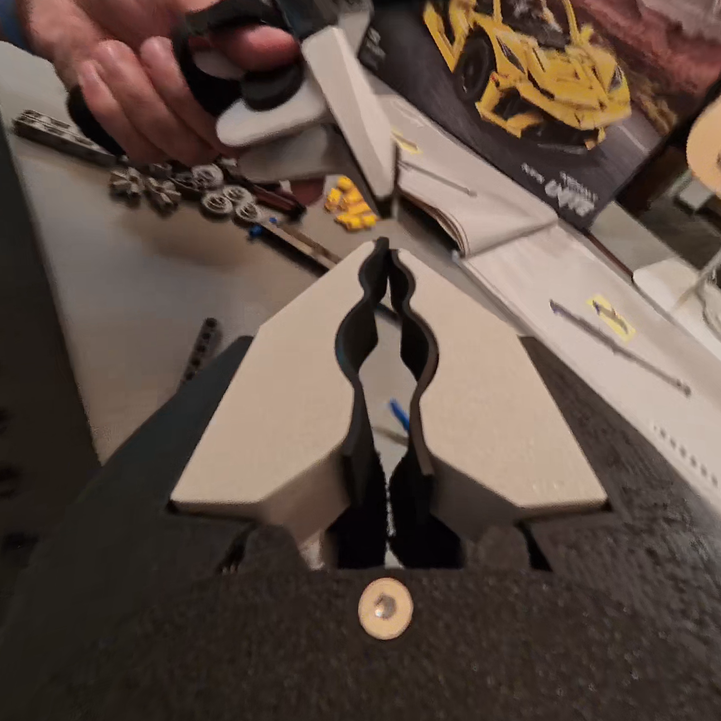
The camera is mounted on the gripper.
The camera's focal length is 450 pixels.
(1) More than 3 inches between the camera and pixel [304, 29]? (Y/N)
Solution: Y
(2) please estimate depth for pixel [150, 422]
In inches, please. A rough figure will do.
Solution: 3 inches
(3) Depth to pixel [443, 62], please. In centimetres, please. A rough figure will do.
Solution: 49 centimetres
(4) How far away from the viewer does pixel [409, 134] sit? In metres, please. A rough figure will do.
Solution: 0.47 metres
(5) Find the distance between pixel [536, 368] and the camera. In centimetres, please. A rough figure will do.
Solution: 9 centimetres
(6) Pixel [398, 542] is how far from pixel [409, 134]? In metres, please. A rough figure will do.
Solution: 0.43 metres
